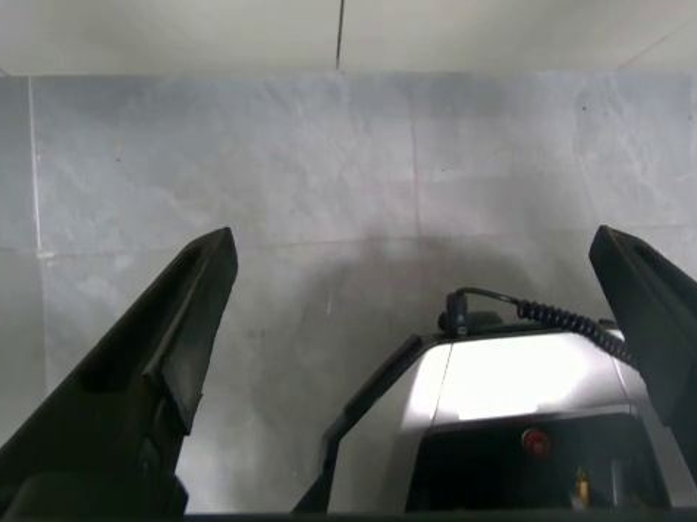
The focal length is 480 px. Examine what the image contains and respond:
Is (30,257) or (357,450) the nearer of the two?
(357,450)

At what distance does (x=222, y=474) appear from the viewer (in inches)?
29.07

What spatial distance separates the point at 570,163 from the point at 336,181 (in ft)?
1.233

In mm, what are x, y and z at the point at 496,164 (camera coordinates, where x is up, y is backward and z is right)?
(151, -747, 232)

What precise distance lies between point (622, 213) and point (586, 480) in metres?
0.450

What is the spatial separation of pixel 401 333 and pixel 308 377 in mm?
157

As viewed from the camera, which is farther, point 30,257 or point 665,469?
point 30,257

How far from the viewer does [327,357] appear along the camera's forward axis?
2.434 feet

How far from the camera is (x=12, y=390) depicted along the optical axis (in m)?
0.633

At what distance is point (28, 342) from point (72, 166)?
248mm

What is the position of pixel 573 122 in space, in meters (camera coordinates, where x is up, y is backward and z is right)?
(0.223, -0.754, 0.360)

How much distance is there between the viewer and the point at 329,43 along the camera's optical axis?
559 millimetres

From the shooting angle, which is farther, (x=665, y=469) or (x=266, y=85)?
(x=266, y=85)

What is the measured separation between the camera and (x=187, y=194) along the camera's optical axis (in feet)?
2.366

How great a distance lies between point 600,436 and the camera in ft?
1.690

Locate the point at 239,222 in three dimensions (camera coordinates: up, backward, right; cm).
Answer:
(5.8, -72.7, -16.0)

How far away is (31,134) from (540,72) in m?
0.759

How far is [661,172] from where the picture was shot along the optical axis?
2.541 feet

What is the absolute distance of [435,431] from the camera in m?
0.504

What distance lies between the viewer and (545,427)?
1.683 feet

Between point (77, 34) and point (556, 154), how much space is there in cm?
65.7
